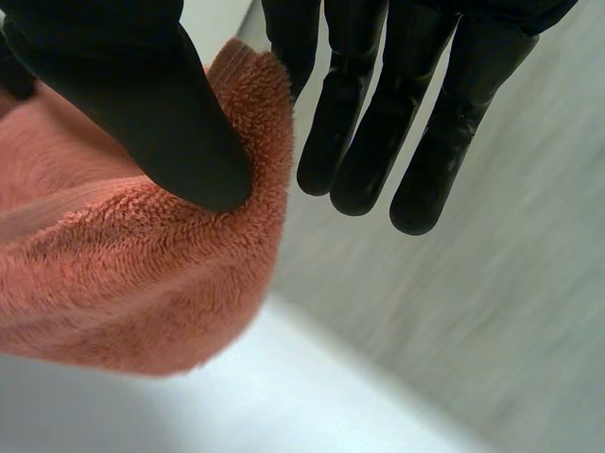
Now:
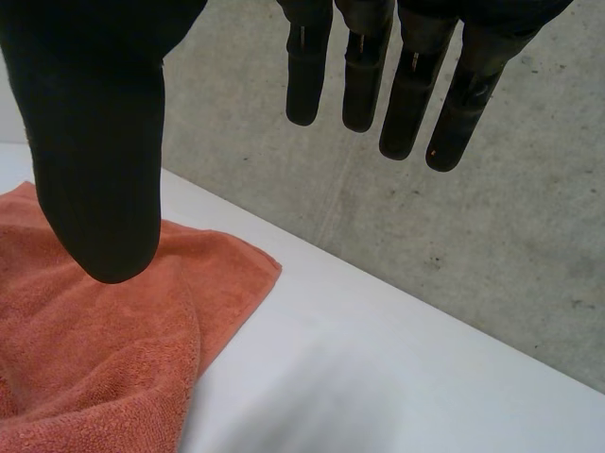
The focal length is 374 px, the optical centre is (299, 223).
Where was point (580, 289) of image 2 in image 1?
out of view
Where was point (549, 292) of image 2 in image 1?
out of view
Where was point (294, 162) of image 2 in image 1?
[367, 245]
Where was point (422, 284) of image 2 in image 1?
[511, 408]
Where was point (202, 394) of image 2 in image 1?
out of view
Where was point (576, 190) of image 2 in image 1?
out of view
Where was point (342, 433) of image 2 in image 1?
out of view
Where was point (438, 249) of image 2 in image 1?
[534, 369]
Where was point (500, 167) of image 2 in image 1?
out of view
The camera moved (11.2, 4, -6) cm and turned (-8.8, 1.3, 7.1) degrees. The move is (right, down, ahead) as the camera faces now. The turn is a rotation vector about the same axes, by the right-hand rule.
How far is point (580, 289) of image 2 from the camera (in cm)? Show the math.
Same point in image 1: out of view, so can't triangulate
Depth by eye ≈ 53.4 cm
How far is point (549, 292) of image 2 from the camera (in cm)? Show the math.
Same point in image 1: out of view, so can't triangulate
Depth by eye ≈ 55.2 cm
